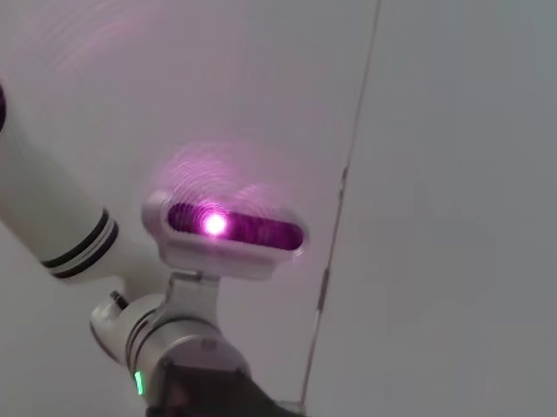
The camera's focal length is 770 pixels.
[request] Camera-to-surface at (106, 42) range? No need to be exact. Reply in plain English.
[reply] The surface at (106, 42) sits about 0.69 m away.
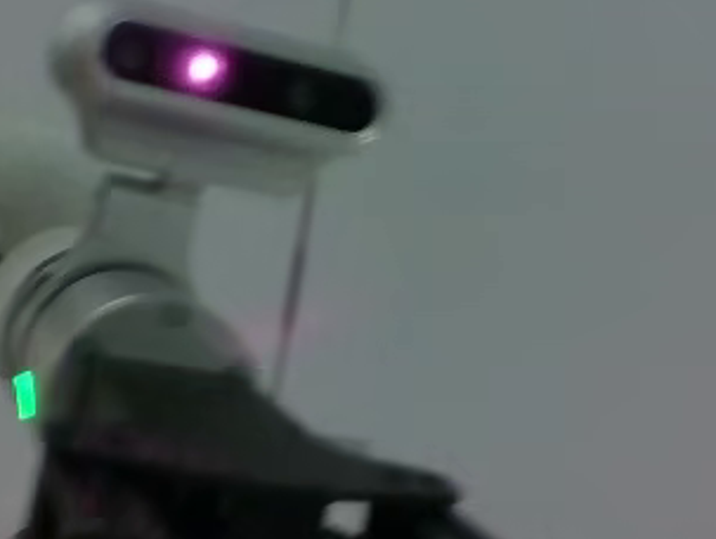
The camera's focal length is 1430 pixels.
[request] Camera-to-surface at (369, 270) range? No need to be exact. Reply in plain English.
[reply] The surface at (369, 270) sits about 0.70 m away.
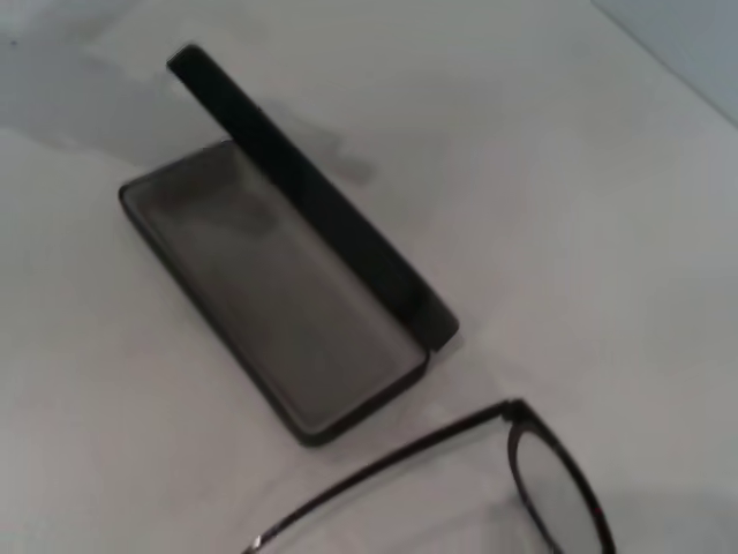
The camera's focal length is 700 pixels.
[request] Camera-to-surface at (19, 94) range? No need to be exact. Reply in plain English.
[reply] The surface at (19, 94) sits about 0.37 m away.
